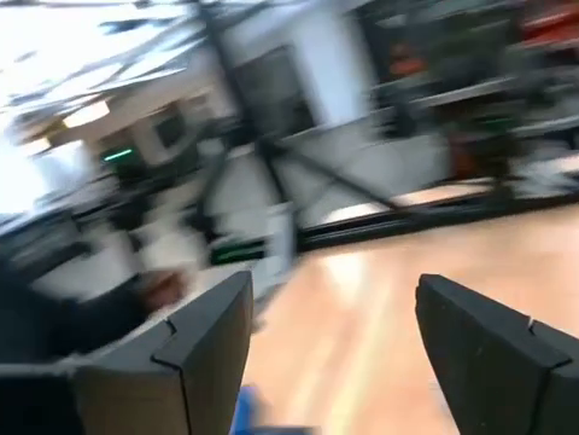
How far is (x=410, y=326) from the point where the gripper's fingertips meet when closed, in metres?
0.381

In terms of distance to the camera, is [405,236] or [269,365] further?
[405,236]

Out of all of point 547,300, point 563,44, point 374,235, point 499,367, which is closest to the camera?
point 499,367

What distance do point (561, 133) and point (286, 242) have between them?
1748 millimetres

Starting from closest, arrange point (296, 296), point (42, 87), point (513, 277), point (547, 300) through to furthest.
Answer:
point (547, 300) < point (513, 277) < point (296, 296) < point (42, 87)

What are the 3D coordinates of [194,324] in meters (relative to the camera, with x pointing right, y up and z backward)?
(-0.018, -0.020, -0.072)

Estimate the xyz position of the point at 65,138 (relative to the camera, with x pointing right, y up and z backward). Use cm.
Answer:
(-219.8, 77.6, -384.1)

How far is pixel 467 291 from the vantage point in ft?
0.290

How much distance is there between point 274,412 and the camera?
414 mm

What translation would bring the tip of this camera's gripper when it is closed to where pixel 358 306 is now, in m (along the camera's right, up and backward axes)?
(0.083, -0.102, -0.422)

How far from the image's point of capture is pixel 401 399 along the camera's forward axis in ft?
1.192

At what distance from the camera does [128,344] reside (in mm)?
65

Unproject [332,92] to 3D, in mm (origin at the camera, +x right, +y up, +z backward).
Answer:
(533, 1541, -4814)

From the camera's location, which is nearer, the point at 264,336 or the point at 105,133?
the point at 264,336

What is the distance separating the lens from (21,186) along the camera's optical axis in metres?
3.571

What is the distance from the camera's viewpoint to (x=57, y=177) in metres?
3.755

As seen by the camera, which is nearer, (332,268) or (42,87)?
(332,268)

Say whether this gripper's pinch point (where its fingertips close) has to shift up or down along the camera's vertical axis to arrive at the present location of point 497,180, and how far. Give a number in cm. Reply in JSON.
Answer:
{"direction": "up", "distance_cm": 7.4}

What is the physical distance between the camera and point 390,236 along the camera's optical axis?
0.677 m

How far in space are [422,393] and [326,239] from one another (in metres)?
0.403

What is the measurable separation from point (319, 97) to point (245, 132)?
4414mm

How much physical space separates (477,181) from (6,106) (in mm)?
4277

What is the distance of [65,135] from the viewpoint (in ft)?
12.601

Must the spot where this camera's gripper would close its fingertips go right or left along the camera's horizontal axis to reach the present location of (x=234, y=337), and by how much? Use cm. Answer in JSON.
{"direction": "left", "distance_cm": 2.4}

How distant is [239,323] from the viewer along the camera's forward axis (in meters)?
0.087

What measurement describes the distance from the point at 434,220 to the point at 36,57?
4405 mm

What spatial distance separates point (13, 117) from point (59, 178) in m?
0.660
